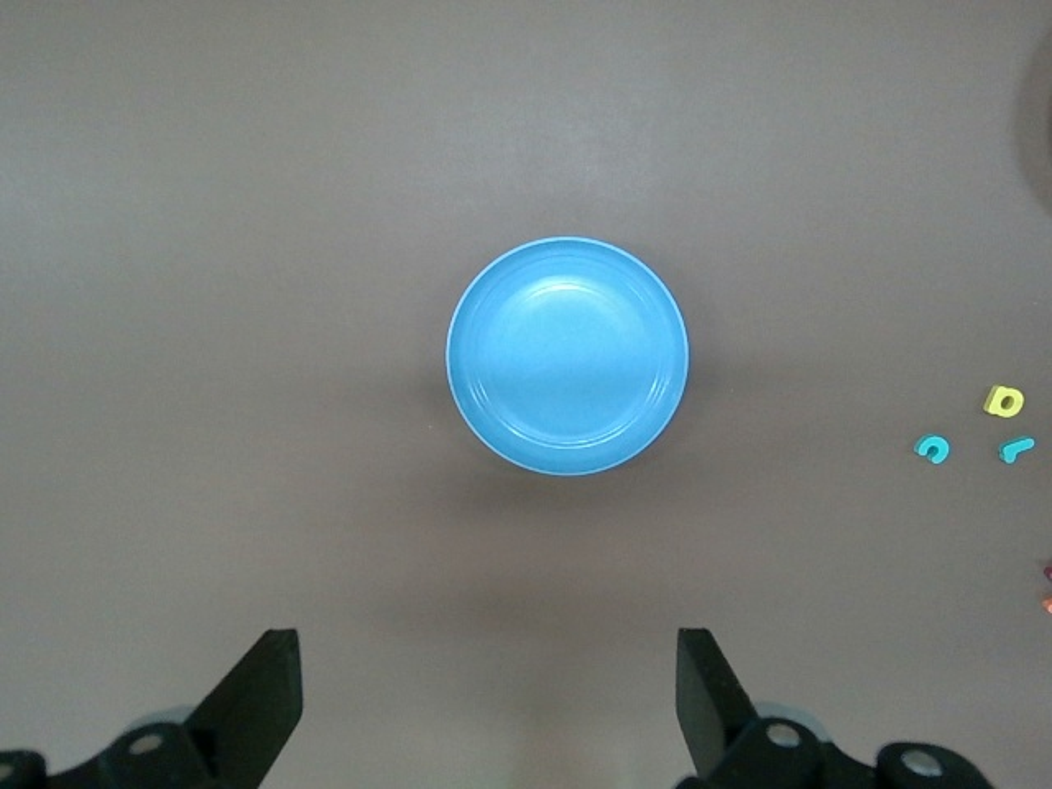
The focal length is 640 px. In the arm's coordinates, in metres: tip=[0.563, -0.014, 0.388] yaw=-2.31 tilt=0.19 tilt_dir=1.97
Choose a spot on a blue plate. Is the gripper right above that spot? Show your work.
Blue plate: at (567, 336)
Where the gripper would land: (555, 356)
Gap right in the picture ≈ 0.011 m
Gap up in the picture ≈ 0.016 m
Picture right, in the arm's axes = (cos(yaw), sin(yaw)) = (cos(-2.31), sin(-2.31)) = (-0.674, -0.739)
Picture up, in the arm's axes = (-sin(yaw), cos(yaw)) = (0.739, -0.674)
Move = gap right · picture right + gap up · picture up = 0.011 · (-0.674, -0.739) + 0.016 · (0.739, -0.674) = (0.004, -0.019) m
Goal = tip + move = (0.563, -0.014) + (0.004, -0.019) = (0.567, -0.033) m
Length of the move = √(0.004² + (-0.019)²) = 0.019 m
Lined up (within 0.02 m)? 0.019 < 0.02, so yes
